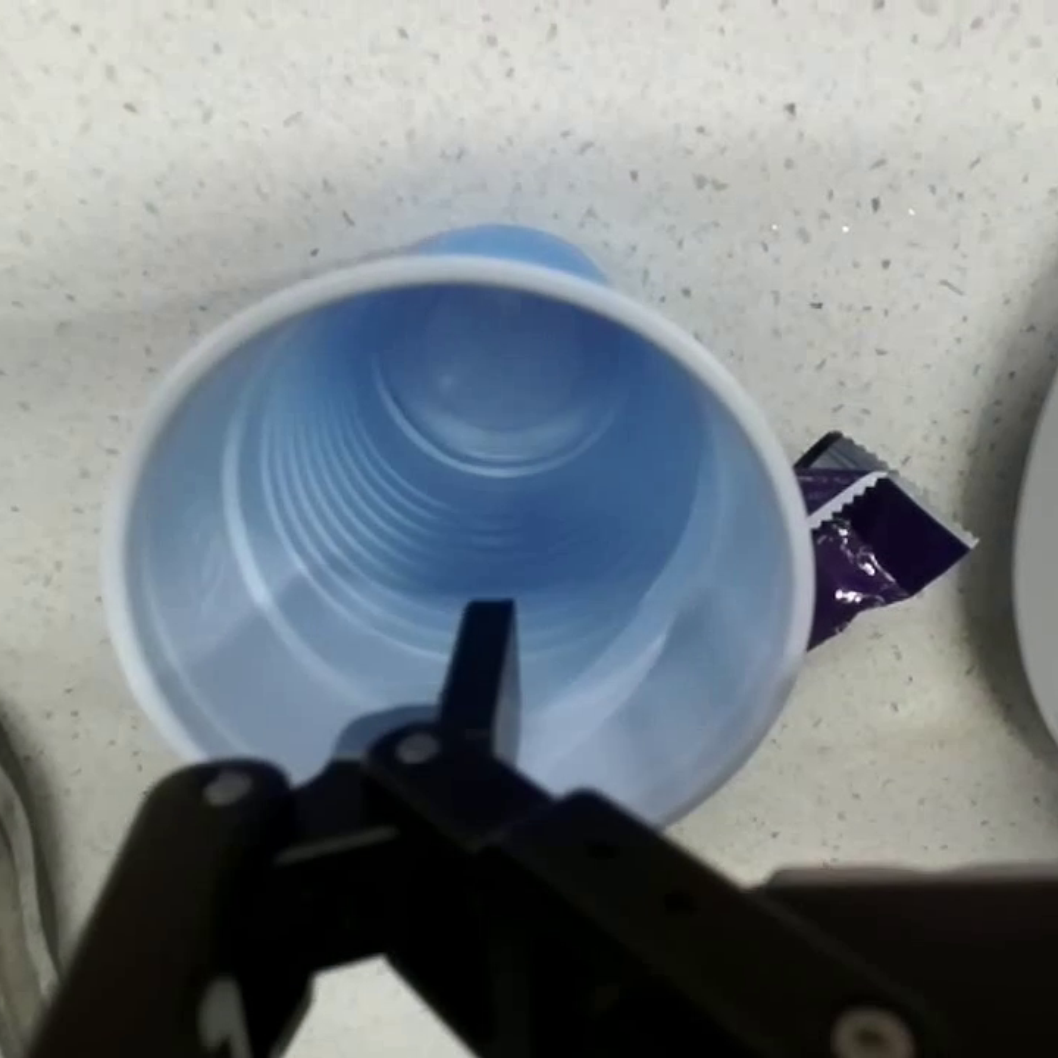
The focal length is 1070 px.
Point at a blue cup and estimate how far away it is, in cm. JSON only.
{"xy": [448, 435], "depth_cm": 25.2}
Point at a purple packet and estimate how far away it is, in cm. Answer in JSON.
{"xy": [885, 545], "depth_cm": 24.0}
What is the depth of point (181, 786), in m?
0.107
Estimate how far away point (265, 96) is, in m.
0.221
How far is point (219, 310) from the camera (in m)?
0.240
